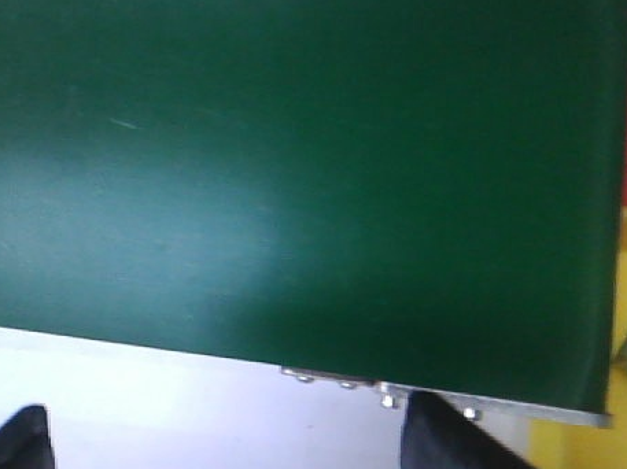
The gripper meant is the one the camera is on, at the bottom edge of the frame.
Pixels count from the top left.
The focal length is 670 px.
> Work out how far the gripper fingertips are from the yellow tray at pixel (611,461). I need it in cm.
24.9
